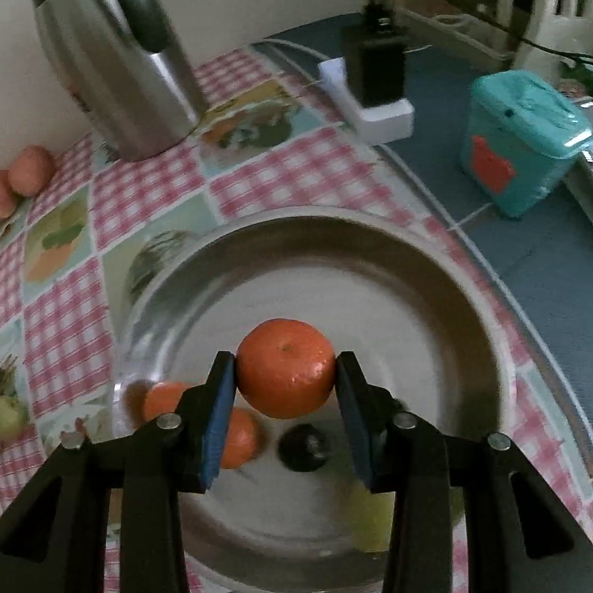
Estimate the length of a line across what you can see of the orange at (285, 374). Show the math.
Actual size: about 3.7 cm
Opposite edges: (285, 319), (285, 418)
Size in the image = 418 - 319 = 99 px
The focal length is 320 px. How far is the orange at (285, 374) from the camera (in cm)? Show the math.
Distance from the camera = focal length * actual size / size in the image = 320 * 3.7 / 99 = 12.0 cm
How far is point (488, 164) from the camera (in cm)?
18.1
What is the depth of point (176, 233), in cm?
24.8
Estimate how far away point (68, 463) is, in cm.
5.4
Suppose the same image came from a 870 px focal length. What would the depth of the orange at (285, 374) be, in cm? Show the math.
Distance from the camera = focal length * actual size / size in the image = 870 * 3.7 / 99 = 32.5 cm
